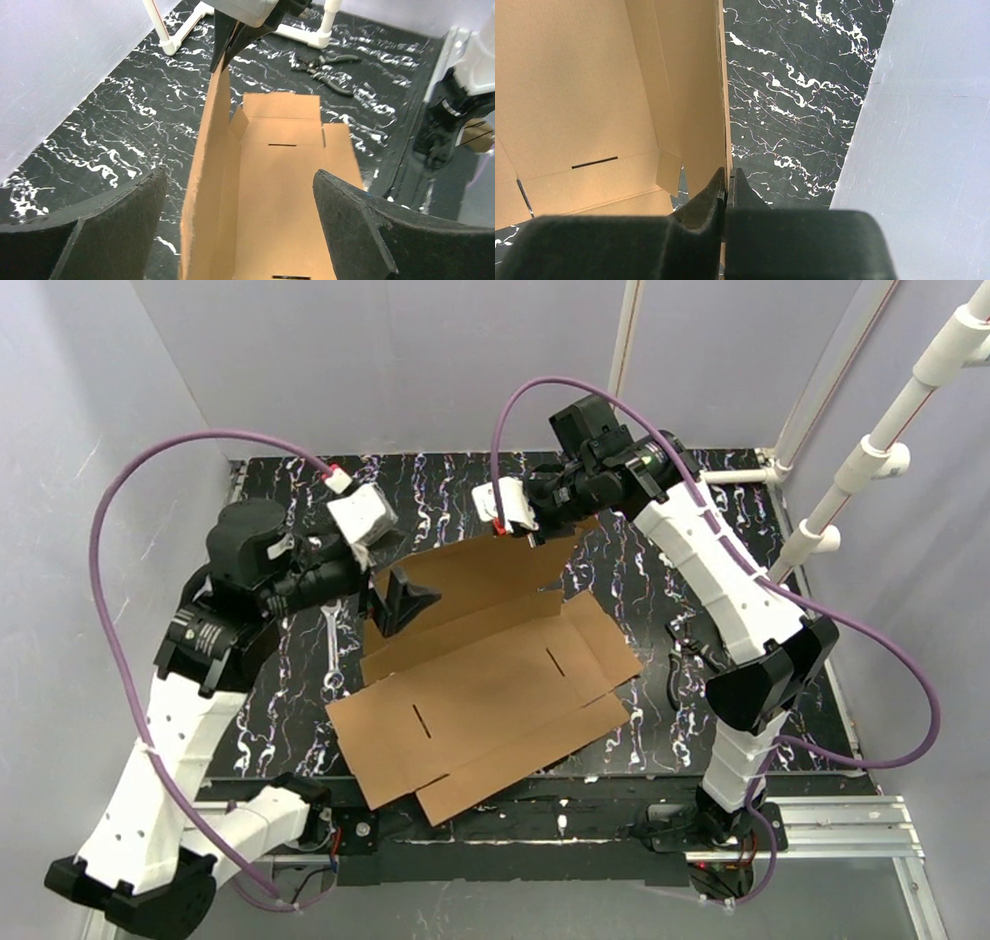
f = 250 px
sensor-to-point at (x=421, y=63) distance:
61.9 centimeters
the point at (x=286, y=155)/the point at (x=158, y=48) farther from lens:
the point at (x=158, y=48)
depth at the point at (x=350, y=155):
52.7 centimeters
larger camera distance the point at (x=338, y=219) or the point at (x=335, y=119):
the point at (x=335, y=119)
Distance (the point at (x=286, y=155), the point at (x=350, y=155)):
13.4 centimeters
